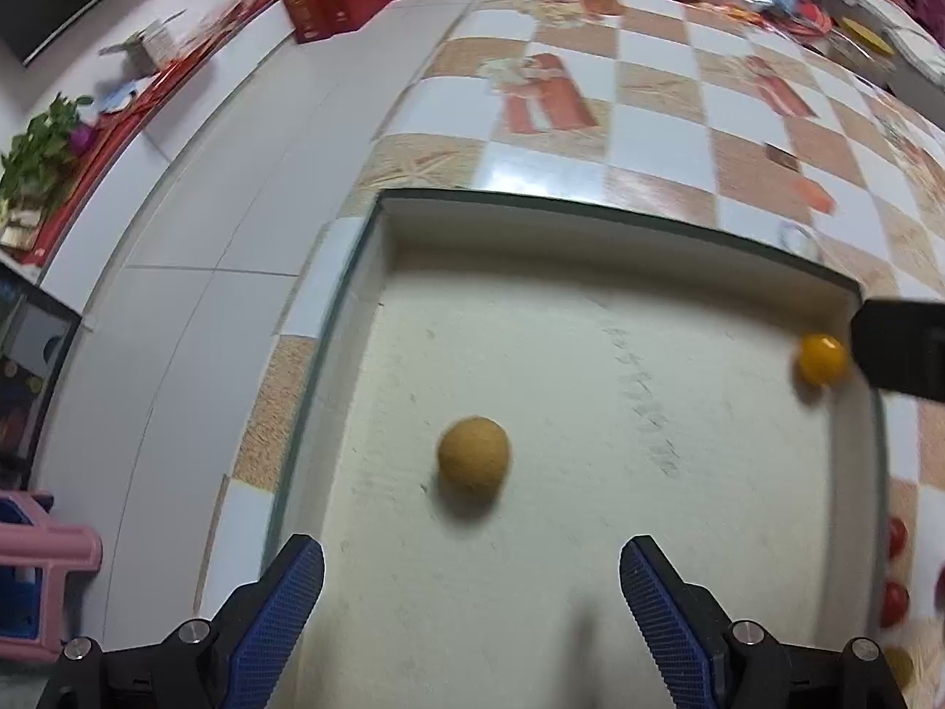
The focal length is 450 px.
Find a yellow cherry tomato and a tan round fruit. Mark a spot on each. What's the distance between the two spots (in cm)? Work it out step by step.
Yellow cherry tomato: at (820, 359), depth ≈ 14.1 cm
Tan round fruit: at (471, 458), depth ≈ 13.5 cm
Difference across the image ≈ 14.6 cm
Depth difference = 14.1 - 13.5 = 0.6 cm
Straight-line distance = √(difference across the image² + depth difference²) = √(14.6² + 0.6²) = 14.6 cm
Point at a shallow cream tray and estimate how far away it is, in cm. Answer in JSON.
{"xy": [393, 229], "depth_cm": 17.3}
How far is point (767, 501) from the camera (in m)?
0.142
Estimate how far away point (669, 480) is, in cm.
14.8
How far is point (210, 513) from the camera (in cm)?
75.3
